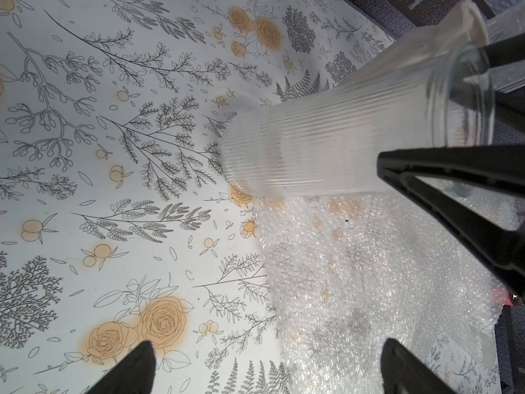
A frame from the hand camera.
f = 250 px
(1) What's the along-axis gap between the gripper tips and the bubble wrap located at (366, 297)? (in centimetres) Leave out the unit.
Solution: 20.9
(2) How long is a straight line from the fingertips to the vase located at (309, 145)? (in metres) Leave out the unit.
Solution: 0.137
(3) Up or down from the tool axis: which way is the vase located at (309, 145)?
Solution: up
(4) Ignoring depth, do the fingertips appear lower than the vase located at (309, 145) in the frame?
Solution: yes
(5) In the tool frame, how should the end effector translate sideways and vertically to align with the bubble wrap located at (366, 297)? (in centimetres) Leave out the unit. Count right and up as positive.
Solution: [15.1, -18.2]
